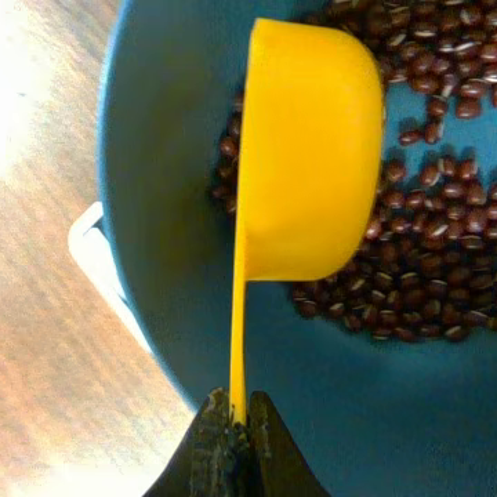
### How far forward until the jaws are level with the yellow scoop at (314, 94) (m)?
About 0.041 m

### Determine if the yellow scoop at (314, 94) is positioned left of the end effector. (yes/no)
No

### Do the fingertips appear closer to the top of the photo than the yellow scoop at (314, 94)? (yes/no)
No

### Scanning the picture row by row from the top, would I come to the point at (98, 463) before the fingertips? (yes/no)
No

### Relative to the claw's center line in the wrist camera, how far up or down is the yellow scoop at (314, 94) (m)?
0.060 m up

